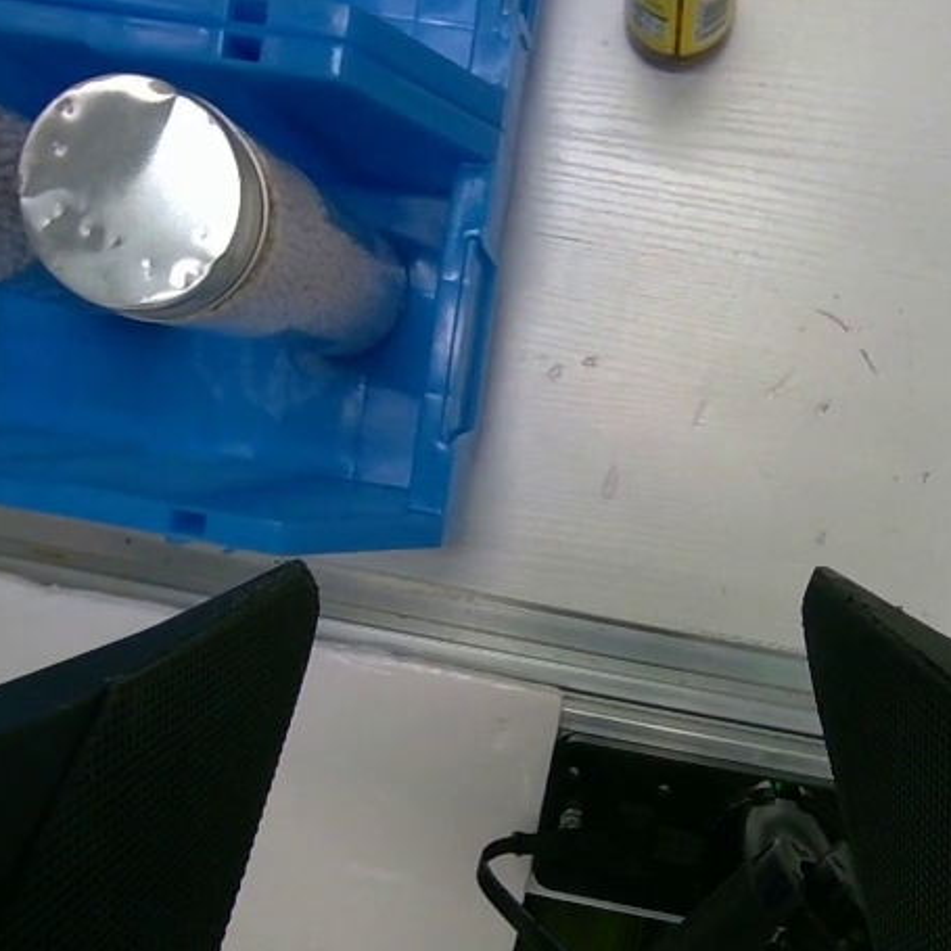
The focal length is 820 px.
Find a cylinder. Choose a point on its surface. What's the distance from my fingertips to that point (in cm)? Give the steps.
Where the fingertips would meet: pixel (557, 586), depth ~ 14.9 cm
Cylinder: pixel (157, 210), depth ~ 19.8 cm
Forward = object depth - fingertip depth = 19.8 - 14.9 = 4.9 cm
Right of the fingertips ~ -10.0 cm
Down from the fingertips ~ -8.6 cm
Straight-line distance = sqrt(forward**2 + right**2 + down**2) = sqrt(4.9**2 + (-10.0)**2 + (-8.6)**2) = 14.1 cm
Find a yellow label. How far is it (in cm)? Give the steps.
Pixel: (678, 17)
Opposite edges: (628, 19), (732, 19)
Size in pixels = 732 - 628 = 104 px
True size ~ 4.0 cm
Distance = focal length * true size / size in pixels = 820 * 4.0 / 104 = 31.5 cm
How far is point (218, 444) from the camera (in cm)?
35.9
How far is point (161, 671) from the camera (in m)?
0.096
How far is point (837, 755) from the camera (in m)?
0.130
